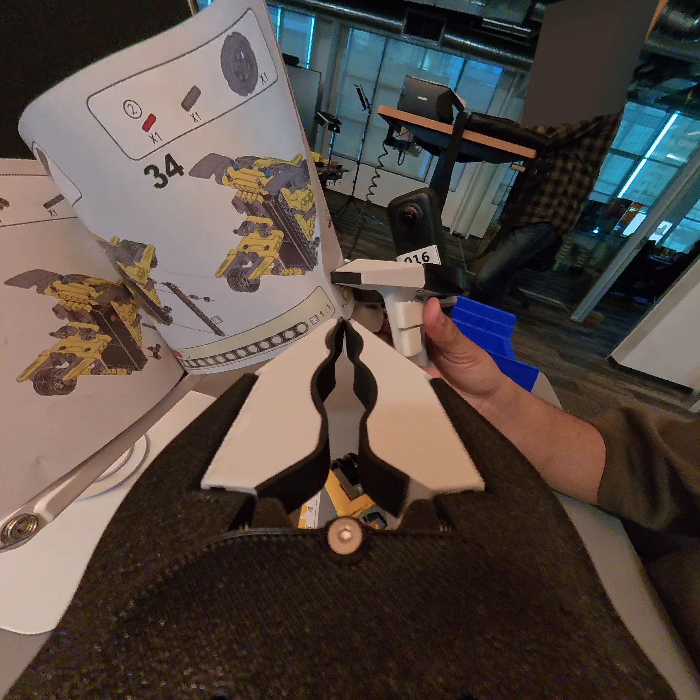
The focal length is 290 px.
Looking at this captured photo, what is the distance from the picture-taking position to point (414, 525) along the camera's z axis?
0.056 m

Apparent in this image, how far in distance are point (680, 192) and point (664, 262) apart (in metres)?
1.806

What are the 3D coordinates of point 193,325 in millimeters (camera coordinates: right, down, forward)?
(-78, -12, 146)

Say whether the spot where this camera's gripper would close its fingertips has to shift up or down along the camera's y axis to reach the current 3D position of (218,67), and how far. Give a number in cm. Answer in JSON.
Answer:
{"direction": "up", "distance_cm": 8.0}

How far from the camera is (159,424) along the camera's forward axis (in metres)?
0.327

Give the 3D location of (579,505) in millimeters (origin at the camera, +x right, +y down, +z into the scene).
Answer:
(294, 199, 375)

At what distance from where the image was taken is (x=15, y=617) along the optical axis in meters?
0.192

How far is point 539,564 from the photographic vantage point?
0.052m

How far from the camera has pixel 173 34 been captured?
9.1 centimetres

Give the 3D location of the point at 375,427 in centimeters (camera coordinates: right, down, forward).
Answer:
(0.7, 2.1, 7.8)

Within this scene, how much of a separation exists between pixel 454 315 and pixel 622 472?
15.41 inches

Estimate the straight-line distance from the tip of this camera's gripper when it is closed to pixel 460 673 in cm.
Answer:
12.8

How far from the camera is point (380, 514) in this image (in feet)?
0.710

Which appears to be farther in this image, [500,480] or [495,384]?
[495,384]

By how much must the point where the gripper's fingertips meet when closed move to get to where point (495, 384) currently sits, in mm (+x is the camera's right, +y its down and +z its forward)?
(121, 43, 92)

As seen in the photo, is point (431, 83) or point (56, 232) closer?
point (56, 232)

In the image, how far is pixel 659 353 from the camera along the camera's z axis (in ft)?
8.107

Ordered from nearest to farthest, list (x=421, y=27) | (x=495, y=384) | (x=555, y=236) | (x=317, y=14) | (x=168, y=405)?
(x=168, y=405)
(x=495, y=384)
(x=555, y=236)
(x=421, y=27)
(x=317, y=14)

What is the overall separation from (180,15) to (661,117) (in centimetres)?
667.5

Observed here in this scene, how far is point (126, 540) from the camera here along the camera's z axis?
0.055m

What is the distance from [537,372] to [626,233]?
6115 millimetres

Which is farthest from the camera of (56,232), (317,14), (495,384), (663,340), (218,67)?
(317,14)

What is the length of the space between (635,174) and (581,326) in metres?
3.252

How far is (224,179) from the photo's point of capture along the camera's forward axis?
0.113 m

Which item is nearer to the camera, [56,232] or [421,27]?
[56,232]

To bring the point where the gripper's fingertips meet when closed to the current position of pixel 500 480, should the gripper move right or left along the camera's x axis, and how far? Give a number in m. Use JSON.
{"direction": "right", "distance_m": 0.033}

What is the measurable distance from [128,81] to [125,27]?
0.520 feet
